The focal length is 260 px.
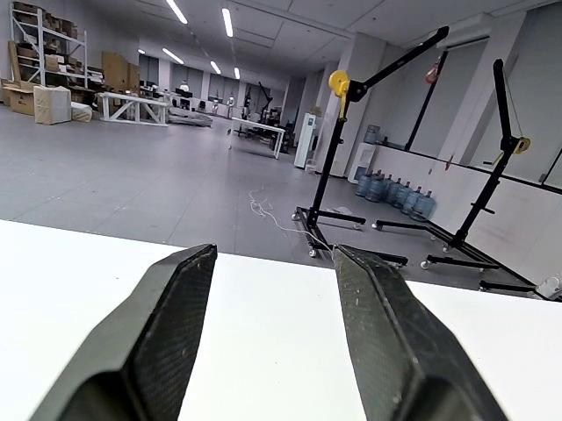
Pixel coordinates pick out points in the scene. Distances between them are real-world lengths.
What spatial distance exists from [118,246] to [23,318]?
0.188m

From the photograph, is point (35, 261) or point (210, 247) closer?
point (210, 247)

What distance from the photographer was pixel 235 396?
0.280 metres

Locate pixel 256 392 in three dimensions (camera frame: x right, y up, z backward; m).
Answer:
(-0.026, -0.176, -0.290)

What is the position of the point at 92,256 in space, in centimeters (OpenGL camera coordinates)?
(-30.7, -4.3, -43.6)

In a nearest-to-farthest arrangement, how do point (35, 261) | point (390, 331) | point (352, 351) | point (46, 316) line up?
1. point (390, 331)
2. point (352, 351)
3. point (46, 316)
4. point (35, 261)

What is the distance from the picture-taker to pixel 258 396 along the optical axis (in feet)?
0.938

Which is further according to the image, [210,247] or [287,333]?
[287,333]

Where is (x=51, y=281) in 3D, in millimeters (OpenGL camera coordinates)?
(-318, -71, -369)

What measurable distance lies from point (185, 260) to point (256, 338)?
31.1cm

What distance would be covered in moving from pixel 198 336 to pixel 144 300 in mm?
26

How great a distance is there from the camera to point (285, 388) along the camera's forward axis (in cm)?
30.0

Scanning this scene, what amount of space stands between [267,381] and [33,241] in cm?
44.0

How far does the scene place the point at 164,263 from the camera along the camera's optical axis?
75 mm

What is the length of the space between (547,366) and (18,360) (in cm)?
73.4

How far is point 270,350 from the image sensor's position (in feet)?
1.128

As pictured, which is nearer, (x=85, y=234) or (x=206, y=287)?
(x=206, y=287)

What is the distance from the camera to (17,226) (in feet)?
1.523

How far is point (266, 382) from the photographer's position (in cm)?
30.2

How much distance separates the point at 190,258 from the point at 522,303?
0.822m

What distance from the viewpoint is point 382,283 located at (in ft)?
0.225

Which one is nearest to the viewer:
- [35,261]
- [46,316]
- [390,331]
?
[390,331]

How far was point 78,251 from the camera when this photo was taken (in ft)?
1.446
